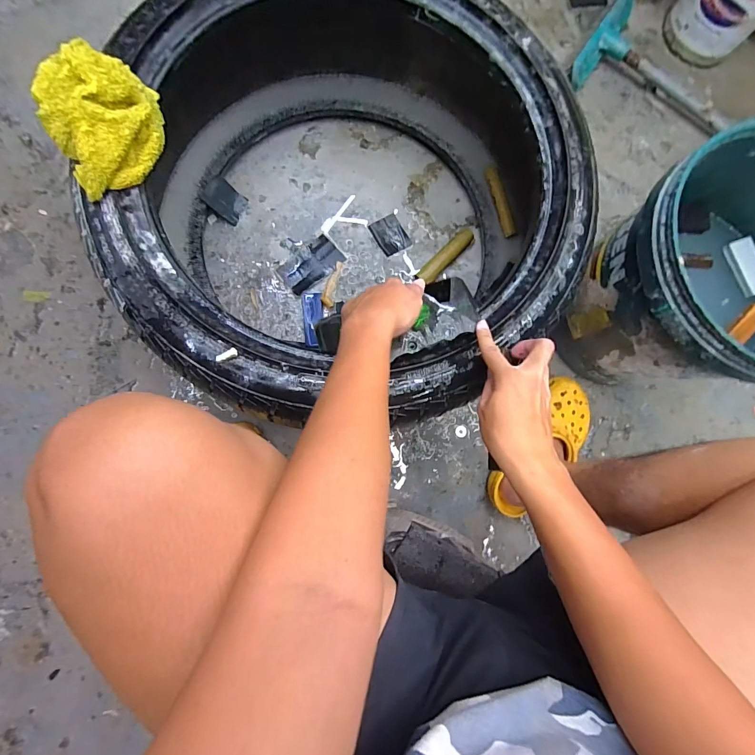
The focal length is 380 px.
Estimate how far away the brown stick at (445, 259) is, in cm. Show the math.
Opposite edges: (472, 230), (422, 280)
Actual span ≈ 13.4 cm
Span in the image = √((472 - 422)² + (280 - 230)²) = 71 px
Depth = focal length × actual span / span in the image = 380 × 13.4 / 71 = 71.7 cm
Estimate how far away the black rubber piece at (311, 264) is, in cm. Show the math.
Opposite edges: (286, 286), (334, 243)
Actual span ≈ 12.0 cm
Span in the image = √((334 - 286)² + (286 - 243)²) = 64 px
Depth = focal length × actual span / span in the image = 380 × 12.0 / 64 = 71.2 cm
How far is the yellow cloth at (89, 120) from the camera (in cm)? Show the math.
Opposite edges: (59, 45), (143, 182)
Actual span ≈ 17.6 cm
Span in the image = √((143 - 59)² + (182 - 45)²) = 161 px
Depth = focal length × actual span / span in the image = 380 × 17.6 / 161 = 41.5 cm
